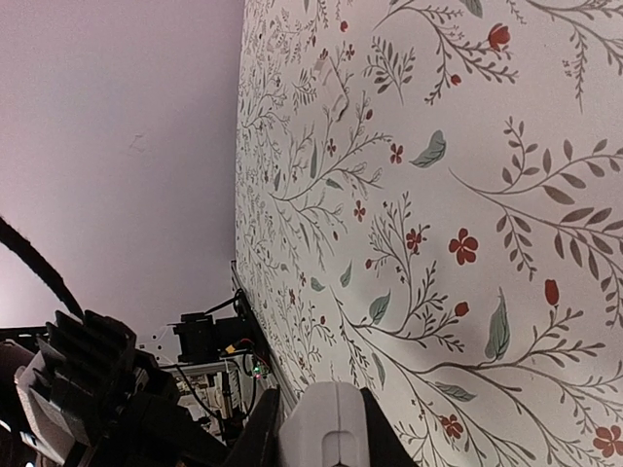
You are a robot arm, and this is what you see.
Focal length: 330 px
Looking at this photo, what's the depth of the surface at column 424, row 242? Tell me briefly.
The depth is 165 mm.
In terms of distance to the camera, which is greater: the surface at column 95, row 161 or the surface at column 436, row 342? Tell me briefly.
I think the surface at column 95, row 161.
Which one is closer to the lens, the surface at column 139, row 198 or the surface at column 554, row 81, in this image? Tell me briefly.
That would be the surface at column 554, row 81.
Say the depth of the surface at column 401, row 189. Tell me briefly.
The camera is 179 mm from the surface at column 401, row 189.
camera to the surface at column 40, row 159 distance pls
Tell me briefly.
Maybe 515 mm.
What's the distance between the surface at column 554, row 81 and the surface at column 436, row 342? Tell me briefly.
Roughly 133 mm.
